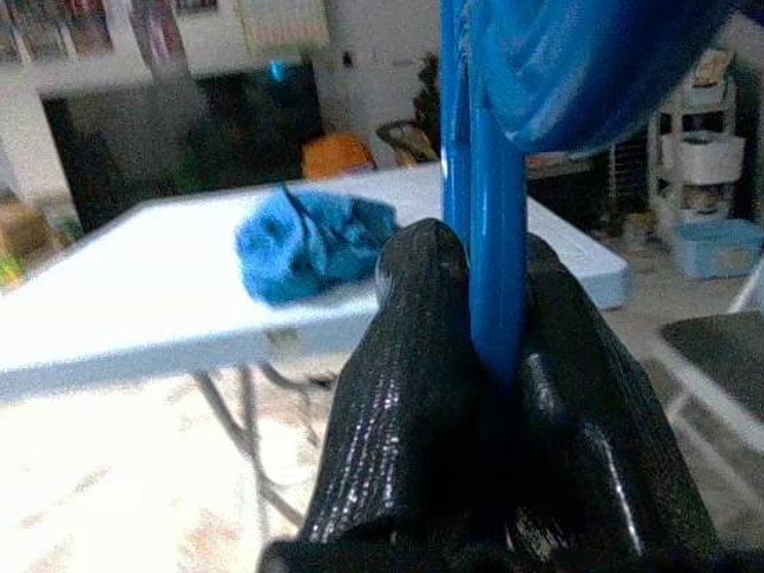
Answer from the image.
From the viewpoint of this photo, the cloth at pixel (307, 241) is 0.636 m away.
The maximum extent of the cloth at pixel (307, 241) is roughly 0.217 m.
